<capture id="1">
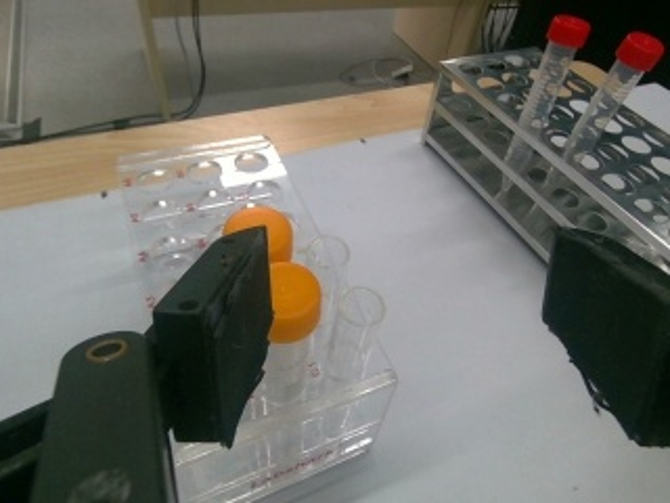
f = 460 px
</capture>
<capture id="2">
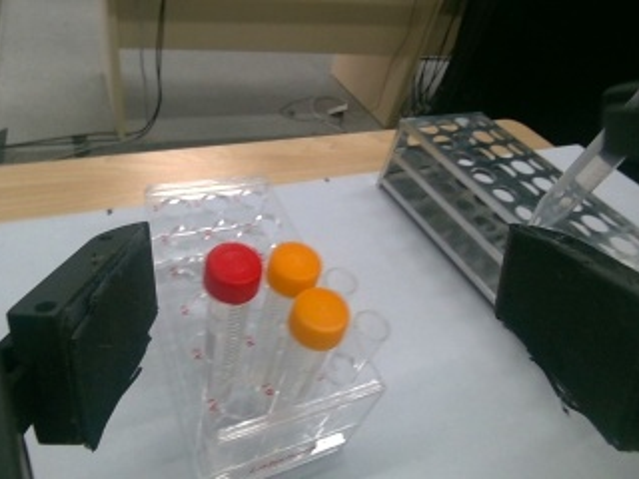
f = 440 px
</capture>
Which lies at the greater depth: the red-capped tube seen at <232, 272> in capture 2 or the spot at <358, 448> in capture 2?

The spot at <358, 448> in capture 2, I'd say.

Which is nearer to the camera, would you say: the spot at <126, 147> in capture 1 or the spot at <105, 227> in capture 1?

The spot at <105, 227> in capture 1 is nearer the lens.

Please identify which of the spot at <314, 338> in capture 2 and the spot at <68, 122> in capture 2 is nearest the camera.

Closer: the spot at <314, 338> in capture 2

